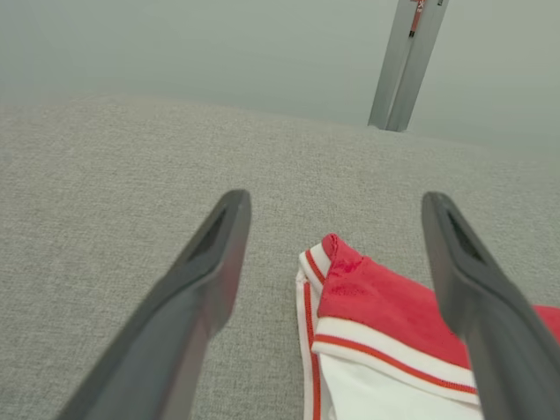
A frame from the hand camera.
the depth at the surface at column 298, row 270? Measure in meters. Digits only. 0.265
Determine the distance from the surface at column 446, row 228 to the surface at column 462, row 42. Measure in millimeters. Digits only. 717
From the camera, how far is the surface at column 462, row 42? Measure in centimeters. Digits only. 68.8
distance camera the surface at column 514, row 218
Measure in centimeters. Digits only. 33.9
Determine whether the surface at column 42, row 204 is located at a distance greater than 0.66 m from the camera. nope
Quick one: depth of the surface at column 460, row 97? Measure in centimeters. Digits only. 74.5
